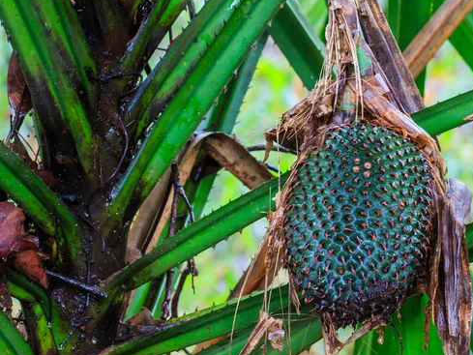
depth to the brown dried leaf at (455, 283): 937 millimeters
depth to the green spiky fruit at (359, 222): 906 millimeters
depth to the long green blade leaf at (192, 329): 997 millimeters
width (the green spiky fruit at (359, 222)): 139 millimeters
